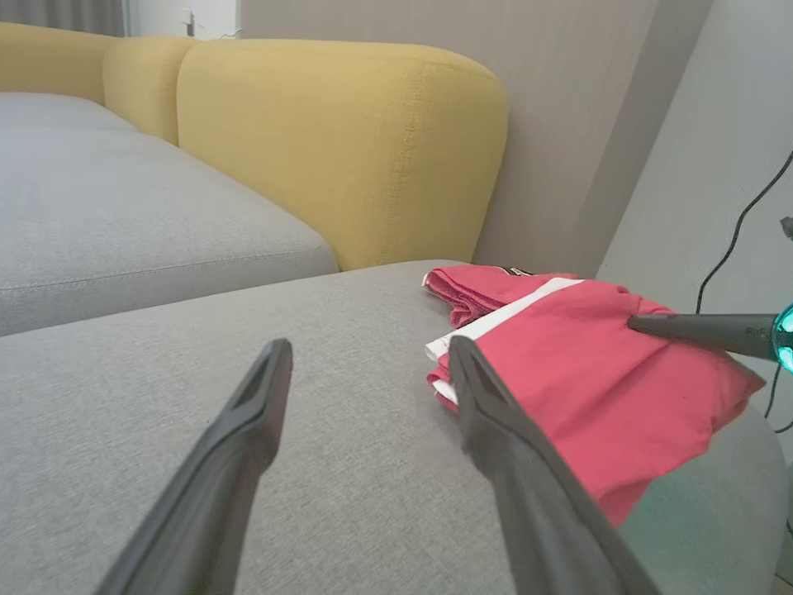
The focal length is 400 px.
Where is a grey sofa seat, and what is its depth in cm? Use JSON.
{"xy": [16, 436], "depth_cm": 22.6}
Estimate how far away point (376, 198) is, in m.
0.721
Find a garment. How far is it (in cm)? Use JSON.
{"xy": [629, 395], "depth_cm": 24.7}
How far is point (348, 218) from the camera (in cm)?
77.6
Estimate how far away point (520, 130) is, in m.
0.818
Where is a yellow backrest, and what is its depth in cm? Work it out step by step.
Location: (354, 129)
Edge pixels: (336, 252), (344, 42)
Size in pixels = √((344 − 336)² + (252 − 42)²) = 210 px
Real size ≈ 41.5 cm
Distance from the camera = focal length × real size ÷ size in pixels = 400 × 41.5 ÷ 210 = 79.0 cm
